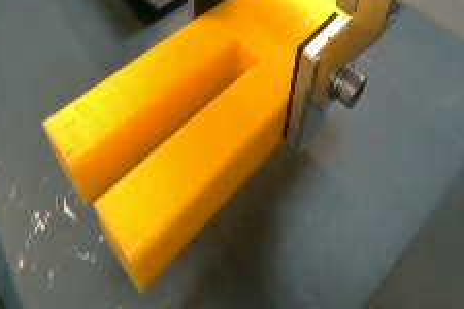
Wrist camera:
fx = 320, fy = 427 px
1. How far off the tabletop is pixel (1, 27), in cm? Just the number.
0.0
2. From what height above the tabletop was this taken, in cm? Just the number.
16.4
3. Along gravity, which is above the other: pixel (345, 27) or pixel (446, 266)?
pixel (345, 27)
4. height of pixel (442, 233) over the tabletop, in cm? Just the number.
1.7
